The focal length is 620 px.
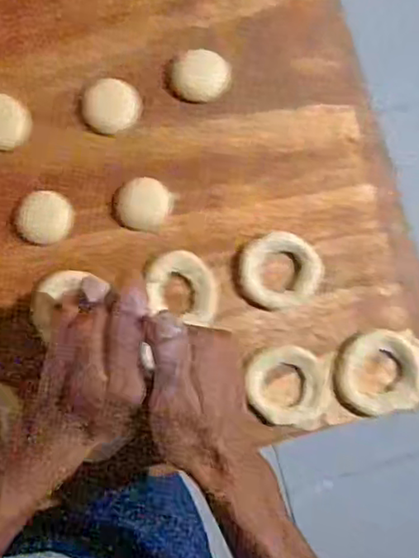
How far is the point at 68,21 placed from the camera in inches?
19.47

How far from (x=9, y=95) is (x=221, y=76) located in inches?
6.77

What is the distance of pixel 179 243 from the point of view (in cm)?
49.7

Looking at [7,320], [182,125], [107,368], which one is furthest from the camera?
[182,125]

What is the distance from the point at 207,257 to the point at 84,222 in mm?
101

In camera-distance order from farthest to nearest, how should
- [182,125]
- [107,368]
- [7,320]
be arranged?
1. [182,125]
2. [7,320]
3. [107,368]

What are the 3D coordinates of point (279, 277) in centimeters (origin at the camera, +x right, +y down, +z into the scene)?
(5.3, -0.1, 50.5)

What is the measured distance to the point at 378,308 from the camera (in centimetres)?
52.7

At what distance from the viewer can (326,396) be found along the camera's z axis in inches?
19.81

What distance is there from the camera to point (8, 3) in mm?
483

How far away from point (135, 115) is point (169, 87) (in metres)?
0.040

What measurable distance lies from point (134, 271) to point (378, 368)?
205 mm

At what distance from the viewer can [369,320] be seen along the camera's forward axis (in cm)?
52.4

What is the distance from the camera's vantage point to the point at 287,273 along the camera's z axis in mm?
506

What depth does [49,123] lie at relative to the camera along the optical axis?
48.3 cm

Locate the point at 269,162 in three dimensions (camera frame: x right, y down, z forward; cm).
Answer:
(4.7, -9.6, 52.5)

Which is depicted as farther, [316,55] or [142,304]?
[316,55]

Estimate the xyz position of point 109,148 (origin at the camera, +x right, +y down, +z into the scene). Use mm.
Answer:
(-80, -104, 489)

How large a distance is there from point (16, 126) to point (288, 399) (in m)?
0.300

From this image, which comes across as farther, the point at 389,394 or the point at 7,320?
the point at 389,394

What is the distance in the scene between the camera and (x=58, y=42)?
49.1 cm

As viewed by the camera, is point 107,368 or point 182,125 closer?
point 107,368
